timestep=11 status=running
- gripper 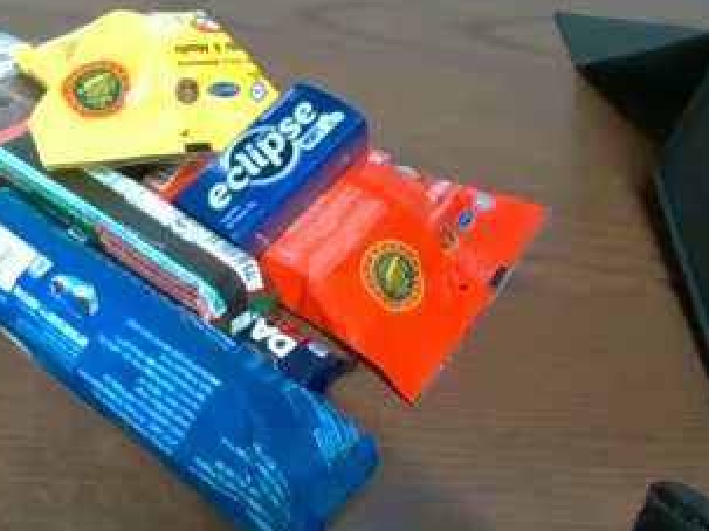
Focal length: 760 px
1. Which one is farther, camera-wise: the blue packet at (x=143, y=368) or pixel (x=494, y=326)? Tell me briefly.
Probably pixel (x=494, y=326).
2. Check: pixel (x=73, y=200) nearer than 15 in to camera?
yes
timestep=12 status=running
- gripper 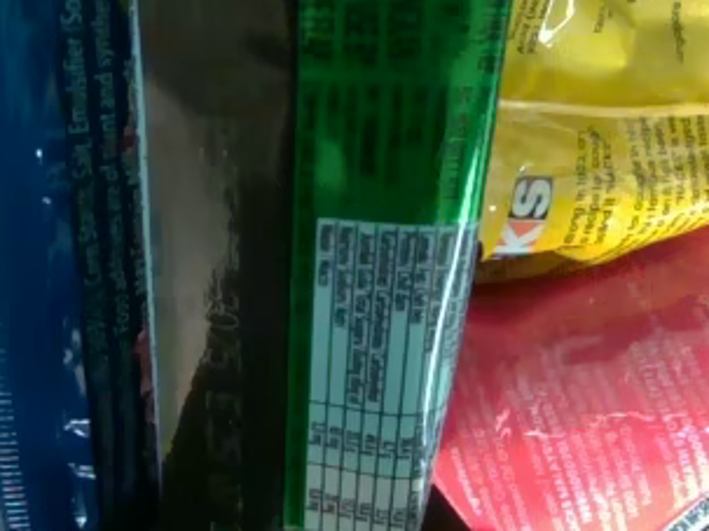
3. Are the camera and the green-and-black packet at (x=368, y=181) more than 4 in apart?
no
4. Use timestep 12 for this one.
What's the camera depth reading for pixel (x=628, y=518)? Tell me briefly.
4.4 in from the camera.
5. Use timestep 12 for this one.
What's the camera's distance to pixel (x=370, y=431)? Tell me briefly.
Approximately 2.7 in.
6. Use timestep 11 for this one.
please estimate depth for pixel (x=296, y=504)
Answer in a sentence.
Pixel (x=296, y=504) sits about 8.8 in away.
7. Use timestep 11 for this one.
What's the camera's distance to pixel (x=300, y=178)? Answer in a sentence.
It's about 11.5 in away.
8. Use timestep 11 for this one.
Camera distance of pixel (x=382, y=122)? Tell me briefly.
Close to 16.7 in.
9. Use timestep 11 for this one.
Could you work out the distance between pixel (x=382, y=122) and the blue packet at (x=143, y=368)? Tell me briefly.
Around 9.3 in, point to point.
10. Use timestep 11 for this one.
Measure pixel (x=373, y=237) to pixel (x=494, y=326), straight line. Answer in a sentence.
The distance is about 2.6 in.
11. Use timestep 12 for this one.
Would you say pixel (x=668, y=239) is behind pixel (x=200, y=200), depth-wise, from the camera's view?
yes
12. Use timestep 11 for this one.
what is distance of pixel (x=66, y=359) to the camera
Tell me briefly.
9.4 in.
